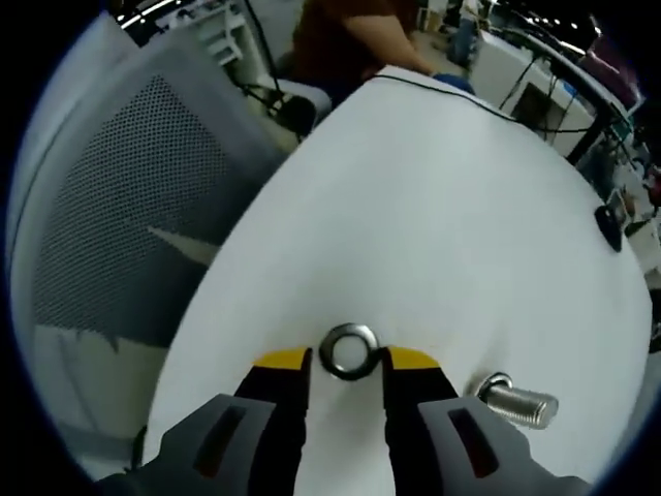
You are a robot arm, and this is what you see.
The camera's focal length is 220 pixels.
what's the real distance point <451, 101> to point <455, 175>
Give it in inches. Use a full sentence.
Answer:
Measured point to point, point <451, 101> and point <455, 175> are 6 inches apart.
Please tell me whether point <455, 175> or point <477, 334> is farther from the camera. Use a full sentence.
Answer:
Of point <455, 175> and point <477, 334>, the one with the larger depth is point <455, 175>.
How much distance lies between point <438, 112> and point <470, 150>, point to point in inches? Use a full sentence.
Answer:
The Euclidean distance from point <438, 112> to point <470, 150> measures 3 inches.
Find the distance between point <438, 112> and the camera. Give it in inches. Use a full sentence.
Answer:
In camera coordinates, point <438, 112> has a depth of 8 inches.
am i right that point <451, 101> is further from camera than point <443, 282>
Write 1 for yes and 0 for no.
Answer:
1
Which is further off, point <423, 94> or point <470, 150>? Use a full sentence.
Answer:
Of the two, point <423, 94> and point <470, 150>, the farther is point <423, 94>.
